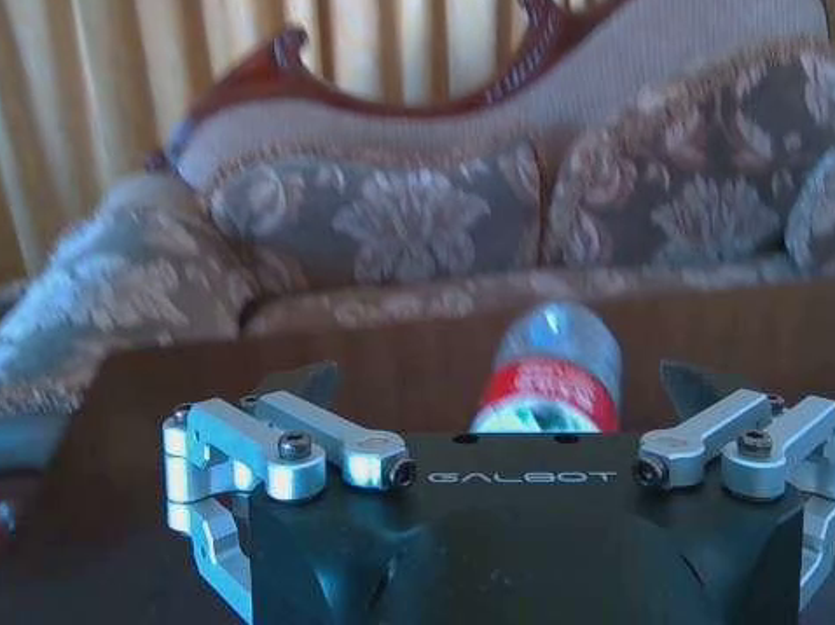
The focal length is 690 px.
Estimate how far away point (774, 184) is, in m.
1.50
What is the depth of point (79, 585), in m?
0.28
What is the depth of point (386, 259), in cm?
138.3
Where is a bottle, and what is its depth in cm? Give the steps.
Pixel: (558, 364)
Endpoints: (495, 367), (621, 367)
Size in pixels = 621 − 495 = 126 px
True size ≈ 6.5 cm
Depth = focal length × true size / size in pixels = 690 × 6.5 / 126 = 35.6 cm
